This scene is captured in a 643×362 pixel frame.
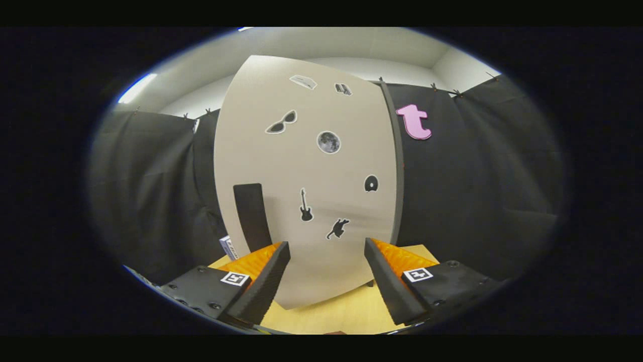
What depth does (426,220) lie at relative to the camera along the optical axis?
0.867 metres

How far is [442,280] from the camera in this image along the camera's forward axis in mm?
60

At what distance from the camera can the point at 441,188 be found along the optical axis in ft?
2.710

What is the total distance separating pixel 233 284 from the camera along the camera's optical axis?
6.5cm

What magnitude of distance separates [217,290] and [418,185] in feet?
3.302

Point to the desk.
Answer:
(331,314)

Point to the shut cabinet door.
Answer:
(306,176)

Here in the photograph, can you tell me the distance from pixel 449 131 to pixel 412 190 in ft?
1.729

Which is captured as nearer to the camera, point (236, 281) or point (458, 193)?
point (236, 281)

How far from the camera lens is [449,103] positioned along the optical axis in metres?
0.733

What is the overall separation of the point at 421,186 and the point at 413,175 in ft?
0.317

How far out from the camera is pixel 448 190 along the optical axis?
815mm

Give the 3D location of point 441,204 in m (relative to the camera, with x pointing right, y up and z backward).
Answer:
(0.717, -0.123, -0.835)

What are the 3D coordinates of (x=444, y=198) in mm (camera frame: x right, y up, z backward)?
(735, -80, -827)

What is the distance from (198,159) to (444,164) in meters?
1.816

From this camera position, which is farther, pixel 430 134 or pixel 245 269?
pixel 430 134

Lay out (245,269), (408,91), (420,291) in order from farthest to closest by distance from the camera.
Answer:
(408,91)
(245,269)
(420,291)

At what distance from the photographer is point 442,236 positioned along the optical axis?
2.775ft

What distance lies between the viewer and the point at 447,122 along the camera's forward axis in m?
0.767
